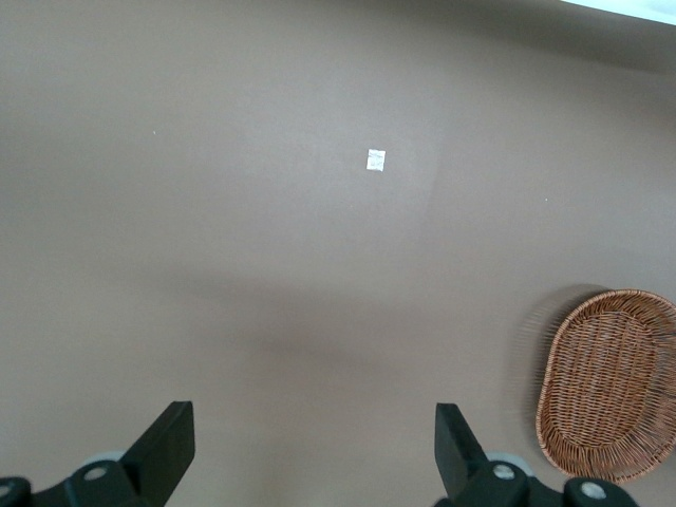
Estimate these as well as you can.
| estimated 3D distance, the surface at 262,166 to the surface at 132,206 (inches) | 7.7 |
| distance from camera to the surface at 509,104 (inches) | 22.8 |
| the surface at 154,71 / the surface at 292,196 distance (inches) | 10.0 |
